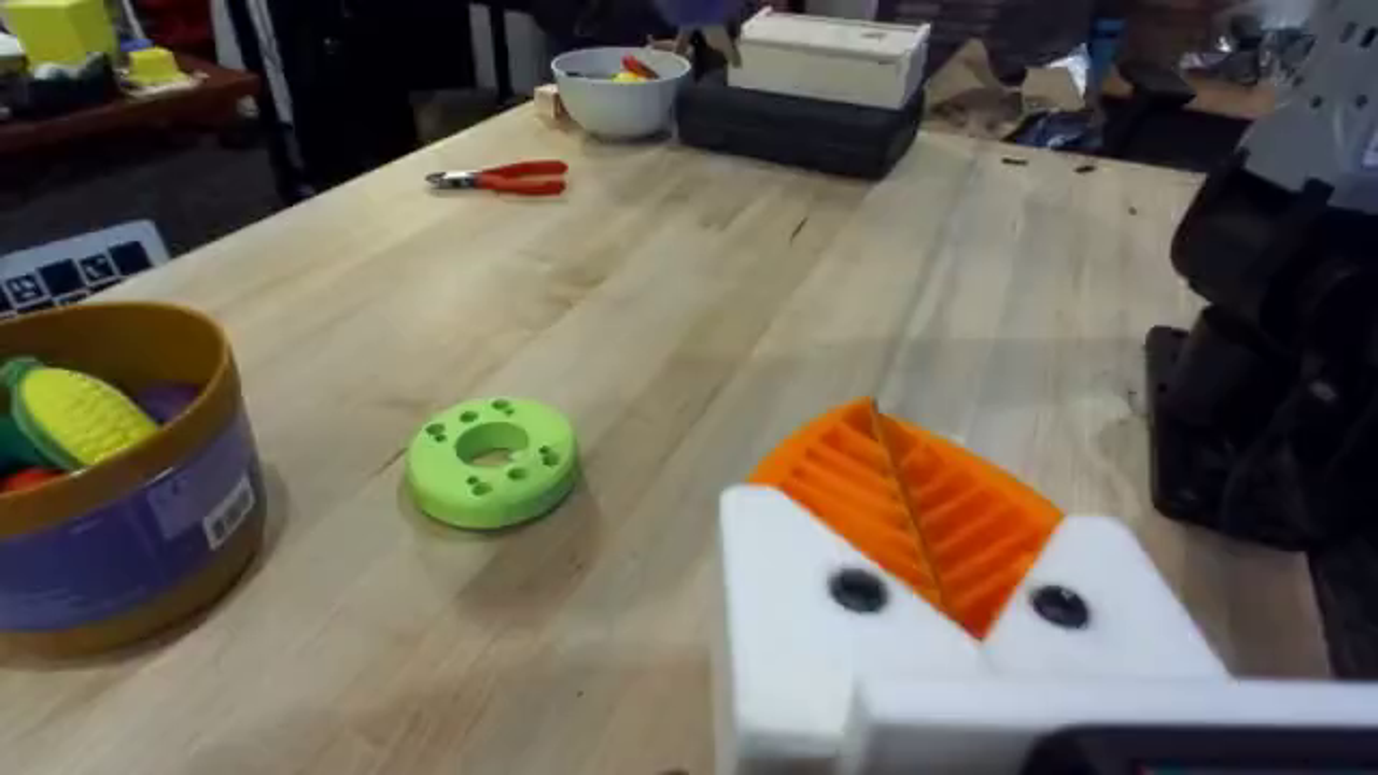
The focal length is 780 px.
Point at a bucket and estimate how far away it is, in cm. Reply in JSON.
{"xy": [108, 517], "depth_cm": 28.9}
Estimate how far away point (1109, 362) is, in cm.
52.9
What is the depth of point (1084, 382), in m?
0.509
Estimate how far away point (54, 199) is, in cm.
299.0
